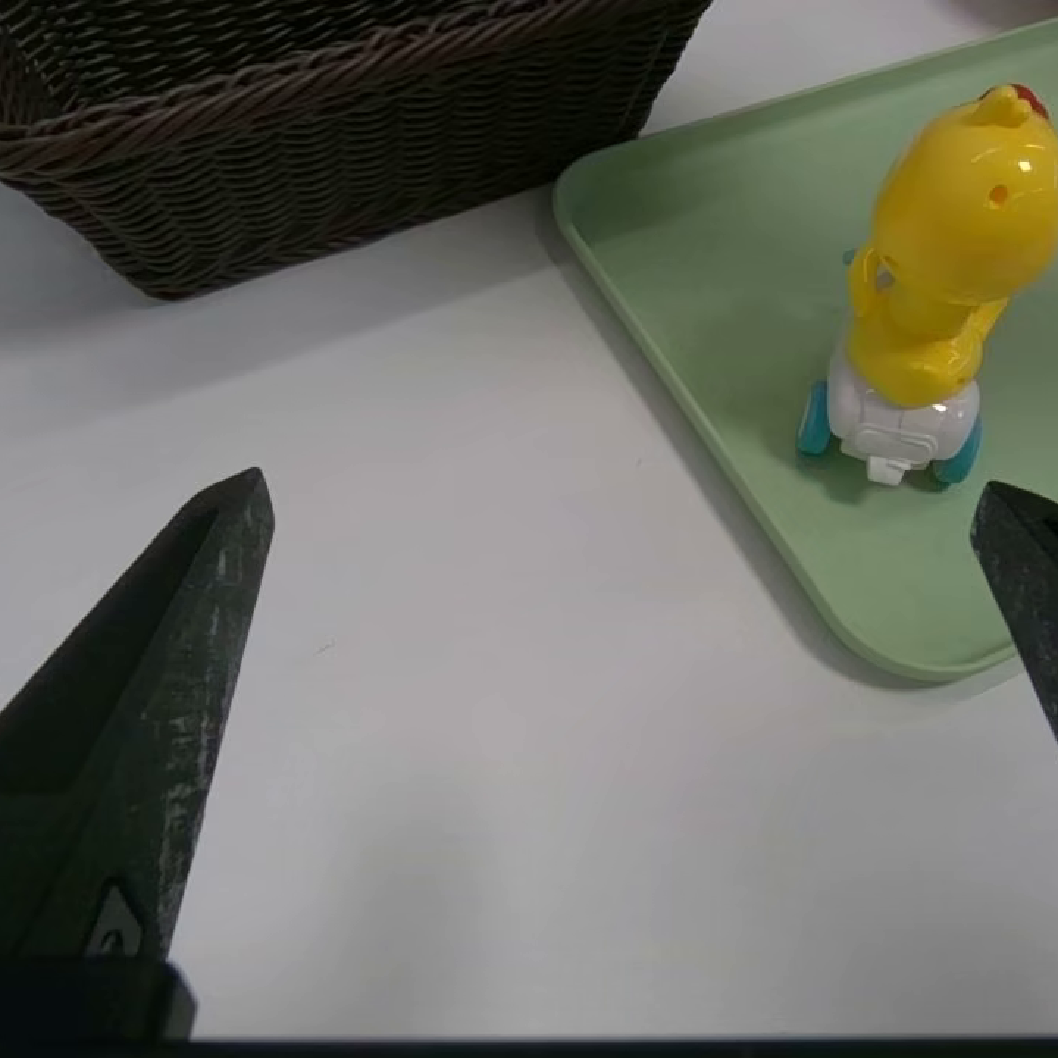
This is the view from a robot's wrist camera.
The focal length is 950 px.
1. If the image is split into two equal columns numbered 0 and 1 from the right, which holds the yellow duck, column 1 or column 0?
Column 0.
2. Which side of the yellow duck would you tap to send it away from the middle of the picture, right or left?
Left.
